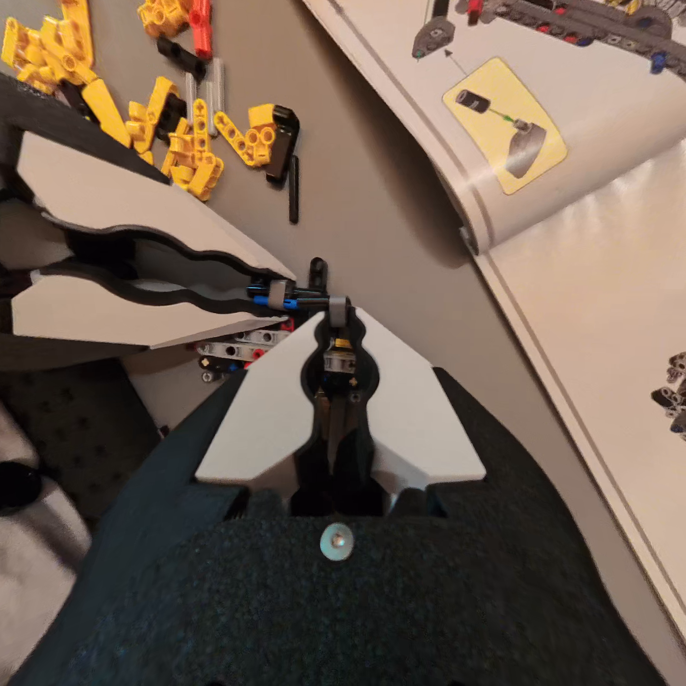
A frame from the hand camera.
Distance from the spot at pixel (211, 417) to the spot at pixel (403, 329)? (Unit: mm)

106 mm

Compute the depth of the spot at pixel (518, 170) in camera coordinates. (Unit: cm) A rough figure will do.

Close to 11 cm.

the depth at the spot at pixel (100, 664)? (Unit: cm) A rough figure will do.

It's roughly 4 cm from the lens.

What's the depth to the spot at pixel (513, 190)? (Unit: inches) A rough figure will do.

I'd estimate 4 in.

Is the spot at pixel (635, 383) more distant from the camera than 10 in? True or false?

false

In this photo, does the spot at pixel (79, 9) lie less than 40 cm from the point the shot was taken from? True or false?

true

